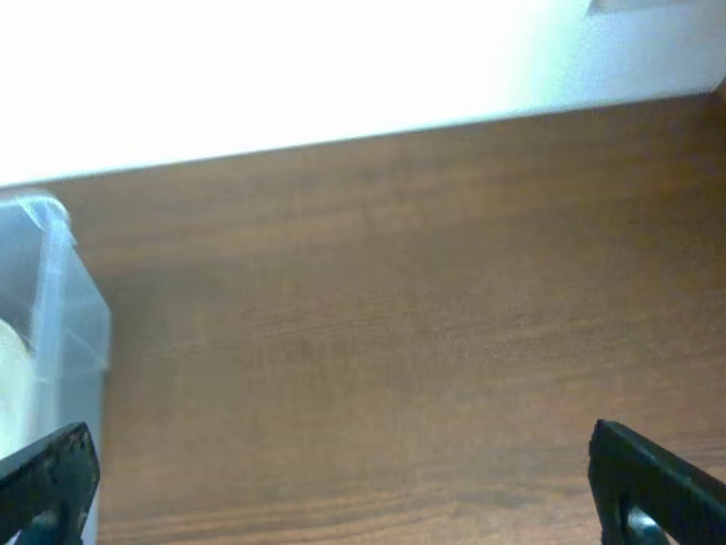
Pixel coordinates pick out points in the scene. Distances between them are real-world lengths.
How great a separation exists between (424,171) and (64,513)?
0.53 metres

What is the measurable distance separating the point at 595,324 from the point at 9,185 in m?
0.66

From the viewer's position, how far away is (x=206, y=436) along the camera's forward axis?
1.317ft

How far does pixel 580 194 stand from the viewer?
562 mm

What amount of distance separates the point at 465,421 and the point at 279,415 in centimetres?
15.7

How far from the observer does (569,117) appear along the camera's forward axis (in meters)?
0.63

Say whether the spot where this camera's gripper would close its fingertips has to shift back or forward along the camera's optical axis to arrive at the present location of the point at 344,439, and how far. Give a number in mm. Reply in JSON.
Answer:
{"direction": "forward", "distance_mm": 311}

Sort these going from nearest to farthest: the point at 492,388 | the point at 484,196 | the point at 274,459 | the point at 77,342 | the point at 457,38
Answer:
the point at 77,342
the point at 274,459
the point at 492,388
the point at 457,38
the point at 484,196

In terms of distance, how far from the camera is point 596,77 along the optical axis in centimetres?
60.0

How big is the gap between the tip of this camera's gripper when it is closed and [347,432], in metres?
0.33

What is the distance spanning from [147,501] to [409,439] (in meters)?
0.21

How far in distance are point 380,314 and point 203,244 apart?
200mm

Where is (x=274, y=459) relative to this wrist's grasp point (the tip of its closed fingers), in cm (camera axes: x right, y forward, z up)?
(-6.6, 30.0, -11.7)

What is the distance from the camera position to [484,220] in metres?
0.54

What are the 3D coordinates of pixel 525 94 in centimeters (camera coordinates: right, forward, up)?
(19.4, 60.0, 21.3)

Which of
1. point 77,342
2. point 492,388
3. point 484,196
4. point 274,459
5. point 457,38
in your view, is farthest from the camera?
point 484,196

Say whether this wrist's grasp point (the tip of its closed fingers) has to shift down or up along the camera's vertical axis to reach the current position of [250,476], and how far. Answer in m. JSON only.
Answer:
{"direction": "down", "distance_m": 0.128}

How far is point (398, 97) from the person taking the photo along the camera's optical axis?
56.4 centimetres

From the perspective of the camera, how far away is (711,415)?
0.43 meters

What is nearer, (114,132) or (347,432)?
(347,432)

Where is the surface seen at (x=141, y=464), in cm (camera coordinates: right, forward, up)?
(-18.1, 38.7, -15.6)

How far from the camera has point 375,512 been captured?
0.38 meters

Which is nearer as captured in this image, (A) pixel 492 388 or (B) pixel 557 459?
(B) pixel 557 459

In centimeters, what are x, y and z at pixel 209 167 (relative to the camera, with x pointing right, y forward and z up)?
(-18.2, 56.7, 12.4)

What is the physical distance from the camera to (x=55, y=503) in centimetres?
7.9

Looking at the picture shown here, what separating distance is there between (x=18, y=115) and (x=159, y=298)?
0.24 meters
